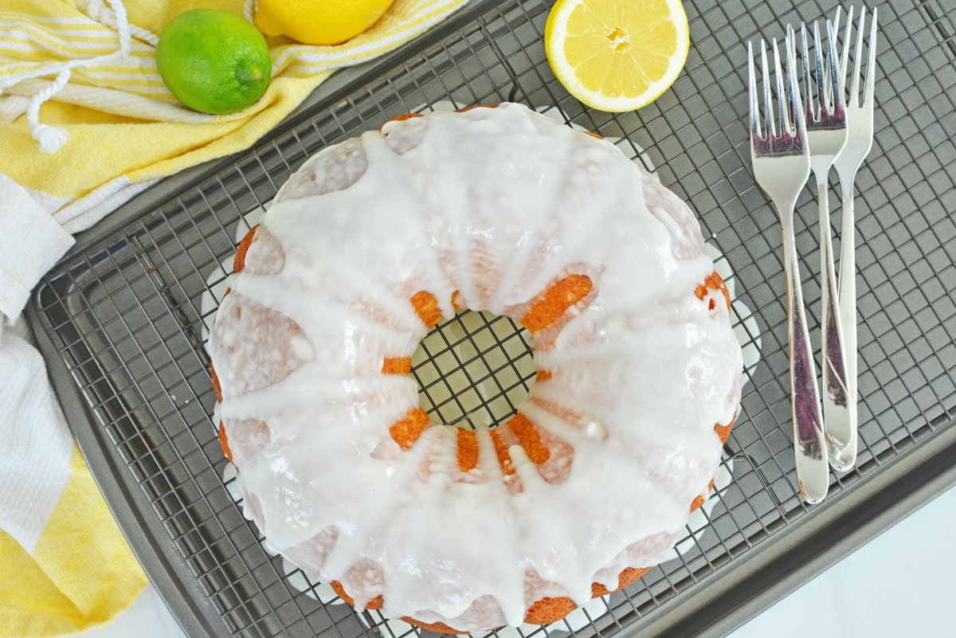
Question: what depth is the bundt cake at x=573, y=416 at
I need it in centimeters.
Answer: It's 50.3 cm away.

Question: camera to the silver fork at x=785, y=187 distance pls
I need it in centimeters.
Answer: That's 56.8 cm.

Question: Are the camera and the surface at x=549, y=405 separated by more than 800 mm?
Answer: no

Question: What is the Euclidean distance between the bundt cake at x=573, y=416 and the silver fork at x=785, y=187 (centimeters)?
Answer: Somewhere around 16.1 cm.

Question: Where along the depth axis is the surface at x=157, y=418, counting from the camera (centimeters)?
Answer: The surface at x=157, y=418 sits about 57.8 cm away.

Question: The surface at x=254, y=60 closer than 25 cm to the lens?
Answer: no

